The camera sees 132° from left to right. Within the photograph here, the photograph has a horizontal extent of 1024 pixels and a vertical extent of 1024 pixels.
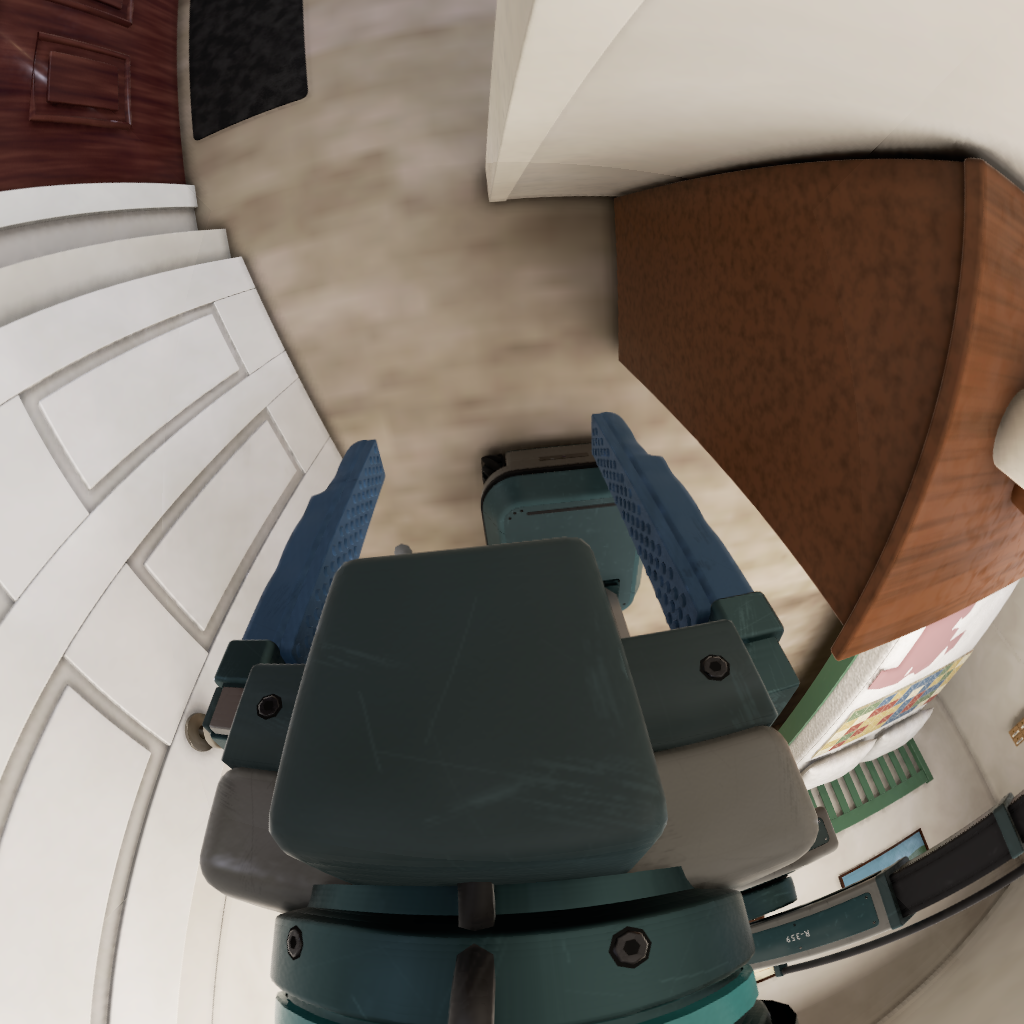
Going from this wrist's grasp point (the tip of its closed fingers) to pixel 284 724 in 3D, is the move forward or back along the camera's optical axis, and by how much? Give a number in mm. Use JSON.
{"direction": "back", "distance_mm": 112}

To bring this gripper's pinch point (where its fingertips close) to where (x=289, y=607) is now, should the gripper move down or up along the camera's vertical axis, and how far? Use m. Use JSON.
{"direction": "down", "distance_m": 0.047}

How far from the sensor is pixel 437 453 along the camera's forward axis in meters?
1.325

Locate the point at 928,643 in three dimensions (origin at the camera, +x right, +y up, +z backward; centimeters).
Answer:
(205.3, -64.8, -144.1)

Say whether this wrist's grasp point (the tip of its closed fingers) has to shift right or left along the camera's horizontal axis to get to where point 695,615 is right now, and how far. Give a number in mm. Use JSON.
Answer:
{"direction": "right", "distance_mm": 46}

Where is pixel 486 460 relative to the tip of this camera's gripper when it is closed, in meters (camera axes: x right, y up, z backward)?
(-0.063, 0.122, -1.101)

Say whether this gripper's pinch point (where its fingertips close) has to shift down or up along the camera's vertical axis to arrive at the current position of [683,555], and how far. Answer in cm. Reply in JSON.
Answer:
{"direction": "down", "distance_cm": 3.5}

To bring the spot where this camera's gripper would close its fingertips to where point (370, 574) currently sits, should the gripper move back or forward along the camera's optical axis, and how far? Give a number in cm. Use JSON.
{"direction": "back", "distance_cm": 11.8}

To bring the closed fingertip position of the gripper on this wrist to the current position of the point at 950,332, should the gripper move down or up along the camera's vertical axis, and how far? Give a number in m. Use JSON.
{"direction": "up", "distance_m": 0.105}

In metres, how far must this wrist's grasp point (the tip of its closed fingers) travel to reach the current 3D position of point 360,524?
0.058

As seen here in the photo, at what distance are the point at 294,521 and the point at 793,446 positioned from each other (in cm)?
98.5

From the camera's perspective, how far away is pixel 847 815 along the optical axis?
6.441 feet

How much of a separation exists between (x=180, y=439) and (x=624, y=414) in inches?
45.25

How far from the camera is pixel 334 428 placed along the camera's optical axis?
4.099 feet

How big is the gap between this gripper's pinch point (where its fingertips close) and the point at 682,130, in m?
0.386

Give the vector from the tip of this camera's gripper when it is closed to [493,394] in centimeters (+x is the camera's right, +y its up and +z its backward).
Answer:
(-4.2, 30.7, -106.4)

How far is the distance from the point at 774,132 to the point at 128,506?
90.4 centimetres

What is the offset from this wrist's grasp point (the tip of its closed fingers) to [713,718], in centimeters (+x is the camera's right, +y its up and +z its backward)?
(3.7, -5.3, 11.6)

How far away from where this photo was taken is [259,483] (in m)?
0.859

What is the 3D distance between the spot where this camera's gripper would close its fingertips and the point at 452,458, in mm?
1192
